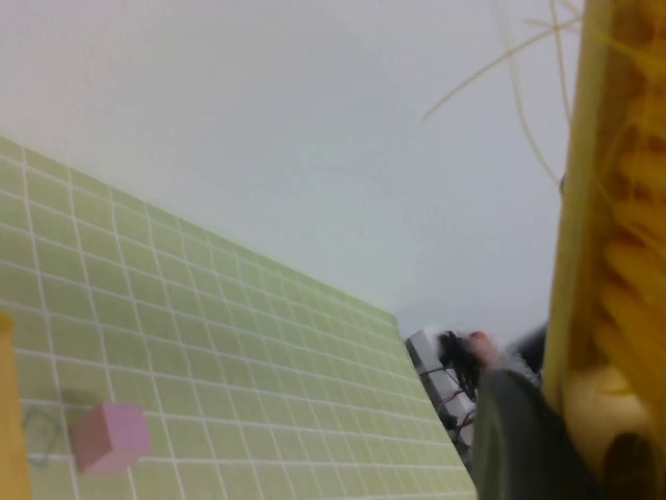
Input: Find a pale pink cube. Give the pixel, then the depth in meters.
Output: (108,435), 0.447 m
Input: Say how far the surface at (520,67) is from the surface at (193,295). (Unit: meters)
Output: 0.434 m.
